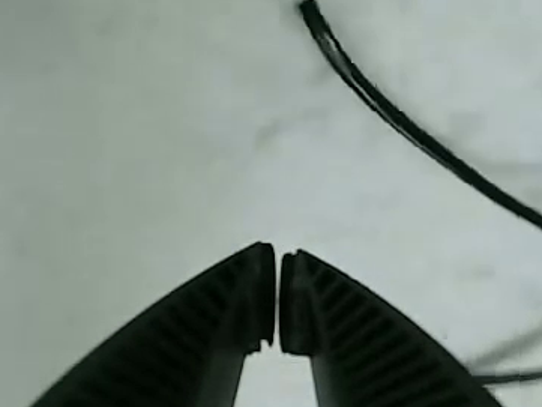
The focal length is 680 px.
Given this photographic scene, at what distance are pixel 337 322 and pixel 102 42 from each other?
0.397 ft

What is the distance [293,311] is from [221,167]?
8.9 centimetres

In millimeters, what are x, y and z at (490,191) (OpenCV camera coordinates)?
(67, -4, 207)

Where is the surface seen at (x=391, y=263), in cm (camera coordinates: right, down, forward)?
(3.8, 1.9, 21.8)

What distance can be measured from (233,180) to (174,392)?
119mm

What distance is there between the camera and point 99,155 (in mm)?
207

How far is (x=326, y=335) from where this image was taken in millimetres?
109

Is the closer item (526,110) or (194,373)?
(194,373)

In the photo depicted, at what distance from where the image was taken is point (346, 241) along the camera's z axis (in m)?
0.215

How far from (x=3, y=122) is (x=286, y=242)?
0.092m

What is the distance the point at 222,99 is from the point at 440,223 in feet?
0.255

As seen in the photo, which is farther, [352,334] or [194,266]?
[194,266]

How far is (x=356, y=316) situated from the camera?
11.2 cm

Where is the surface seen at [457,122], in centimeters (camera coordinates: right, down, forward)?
(5.6, -2.4, 20.1)

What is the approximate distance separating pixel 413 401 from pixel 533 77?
0.135m

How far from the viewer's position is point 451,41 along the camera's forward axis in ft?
0.636

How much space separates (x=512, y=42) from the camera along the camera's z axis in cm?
19.4

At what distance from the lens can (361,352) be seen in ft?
0.340

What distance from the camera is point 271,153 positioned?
0.206 meters

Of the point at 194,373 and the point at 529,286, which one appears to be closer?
the point at 194,373

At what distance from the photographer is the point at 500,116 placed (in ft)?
0.659
